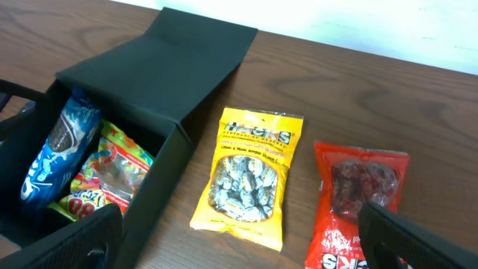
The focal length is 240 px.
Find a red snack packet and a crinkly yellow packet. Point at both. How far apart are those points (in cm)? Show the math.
Red snack packet: at (362, 172), depth ≈ 28.1 cm
Crinkly yellow packet: at (237, 210), depth ≈ 28.6 cm
Gap across the image ≈ 15.2 cm
Depth gap = 28.6 - 28.1 = 0.5 cm
Straight-line distance = √(gap across the image² + depth gap²) = √(15.2² + 0.5²) = 15.2 cm
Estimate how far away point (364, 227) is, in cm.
9.2
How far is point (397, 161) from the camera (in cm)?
28.5
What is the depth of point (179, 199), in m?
0.323
